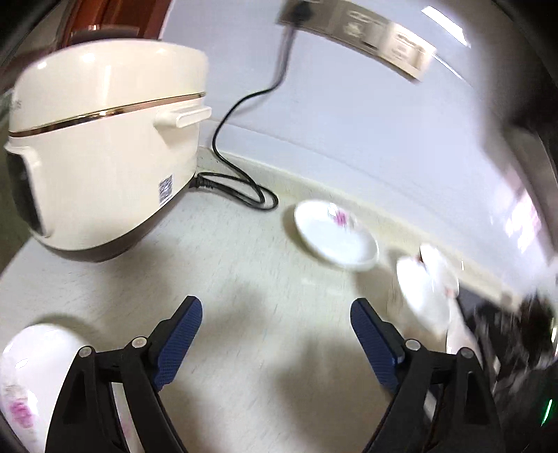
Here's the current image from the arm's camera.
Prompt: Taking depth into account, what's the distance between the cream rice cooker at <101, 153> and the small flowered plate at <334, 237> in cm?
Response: Estimated: 32.7 centimetres.

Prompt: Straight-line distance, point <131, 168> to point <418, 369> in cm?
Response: ~21.4 centimetres

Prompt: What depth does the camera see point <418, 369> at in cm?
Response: Close to 5.2 centimetres.

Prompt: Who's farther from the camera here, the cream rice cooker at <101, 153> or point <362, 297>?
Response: Point <362, 297> is the farther one.

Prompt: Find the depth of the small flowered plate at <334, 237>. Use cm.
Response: 34.1 centimetres from the camera.

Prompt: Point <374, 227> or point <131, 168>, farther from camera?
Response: Point <374, 227>.

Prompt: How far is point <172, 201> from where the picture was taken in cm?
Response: Close to 21.9 centimetres.

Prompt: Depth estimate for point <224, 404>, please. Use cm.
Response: About 13.1 centimetres.

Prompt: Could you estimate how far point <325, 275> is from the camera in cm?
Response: Point <325, 275> sits about 27.3 centimetres away.

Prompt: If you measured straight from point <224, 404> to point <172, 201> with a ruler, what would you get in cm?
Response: 21.0 centimetres or so.

